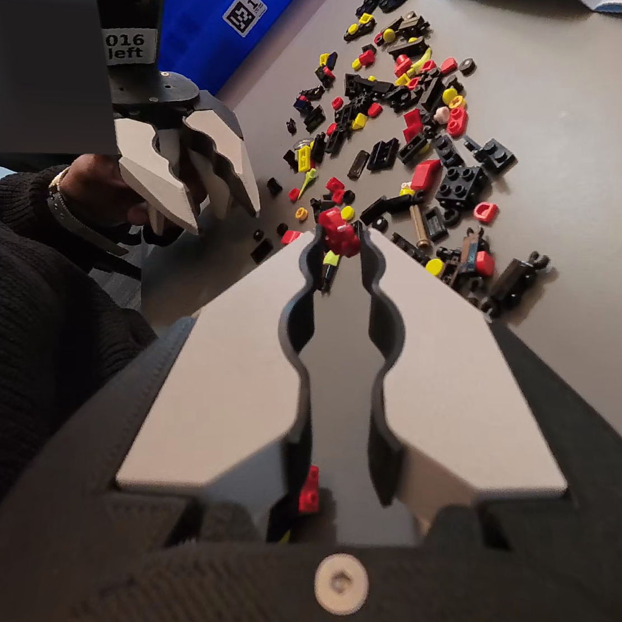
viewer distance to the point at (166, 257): 16 inches
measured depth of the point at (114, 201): 14 inches
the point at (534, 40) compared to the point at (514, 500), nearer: the point at (514, 500)
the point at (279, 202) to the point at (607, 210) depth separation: 6 inches
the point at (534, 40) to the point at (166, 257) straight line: 13 inches
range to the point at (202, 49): 19 inches
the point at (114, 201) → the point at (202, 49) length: 9 inches
